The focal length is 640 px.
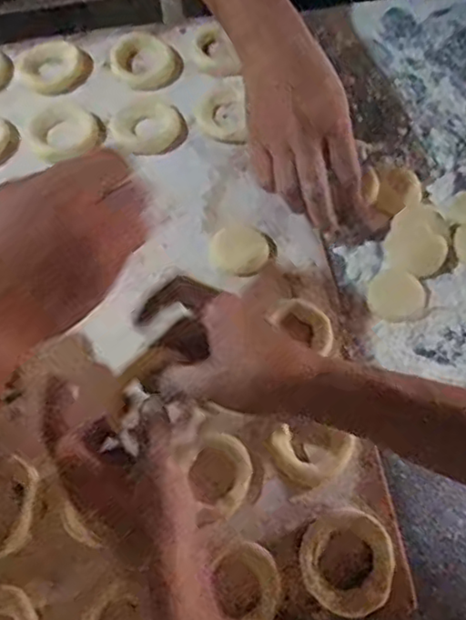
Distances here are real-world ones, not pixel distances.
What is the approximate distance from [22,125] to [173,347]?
0.308 m

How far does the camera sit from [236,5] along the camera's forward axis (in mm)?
525

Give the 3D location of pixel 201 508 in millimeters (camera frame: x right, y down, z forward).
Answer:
(-22, 140, 440)

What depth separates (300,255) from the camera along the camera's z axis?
53.4 cm

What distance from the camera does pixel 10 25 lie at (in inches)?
66.54

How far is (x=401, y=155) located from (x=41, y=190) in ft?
1.125

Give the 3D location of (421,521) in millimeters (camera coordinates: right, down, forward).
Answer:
(135, 152, 442)

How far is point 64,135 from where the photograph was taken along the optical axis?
59.5 cm

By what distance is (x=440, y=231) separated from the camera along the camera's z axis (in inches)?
21.14

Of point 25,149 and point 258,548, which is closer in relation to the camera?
point 258,548

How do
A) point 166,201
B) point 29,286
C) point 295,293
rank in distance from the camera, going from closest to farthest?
point 29,286, point 295,293, point 166,201

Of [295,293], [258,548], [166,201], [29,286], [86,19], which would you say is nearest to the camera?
[29,286]

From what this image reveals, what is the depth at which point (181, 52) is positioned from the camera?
2.095ft

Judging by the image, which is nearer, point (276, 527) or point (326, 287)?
point (276, 527)

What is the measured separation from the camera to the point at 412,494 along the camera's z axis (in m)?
0.450

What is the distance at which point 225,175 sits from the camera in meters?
0.578

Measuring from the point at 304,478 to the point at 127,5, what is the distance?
1.509m

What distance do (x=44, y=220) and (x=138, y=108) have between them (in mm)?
267

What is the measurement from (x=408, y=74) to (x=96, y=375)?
411 millimetres

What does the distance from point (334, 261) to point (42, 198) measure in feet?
0.842

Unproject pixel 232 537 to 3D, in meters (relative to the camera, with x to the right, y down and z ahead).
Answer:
(0.000, 0.157, 0.430)

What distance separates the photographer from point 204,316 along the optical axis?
0.404 metres
